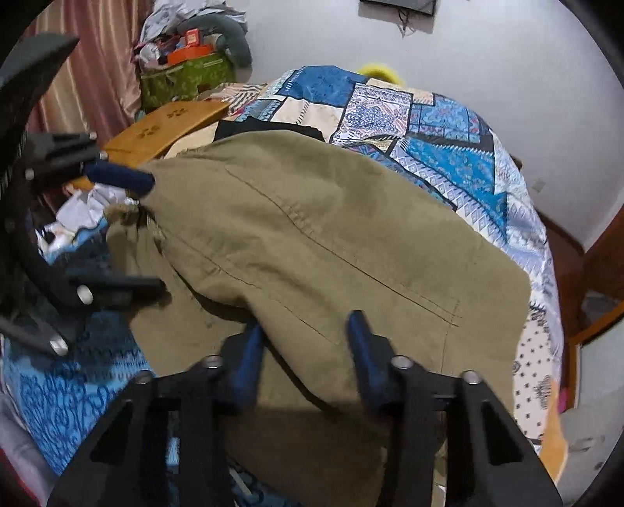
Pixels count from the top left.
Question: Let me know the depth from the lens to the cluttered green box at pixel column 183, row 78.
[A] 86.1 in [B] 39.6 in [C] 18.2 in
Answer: B

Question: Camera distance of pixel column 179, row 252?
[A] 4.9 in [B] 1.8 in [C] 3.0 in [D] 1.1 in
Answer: A

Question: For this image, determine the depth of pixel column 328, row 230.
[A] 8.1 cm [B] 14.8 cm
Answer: B

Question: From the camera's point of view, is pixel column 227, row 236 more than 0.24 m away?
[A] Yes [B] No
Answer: B

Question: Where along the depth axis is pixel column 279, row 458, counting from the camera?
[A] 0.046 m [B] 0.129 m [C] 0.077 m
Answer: C

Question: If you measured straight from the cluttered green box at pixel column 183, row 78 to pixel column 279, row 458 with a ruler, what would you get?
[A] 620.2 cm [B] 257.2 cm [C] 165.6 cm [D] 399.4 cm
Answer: C

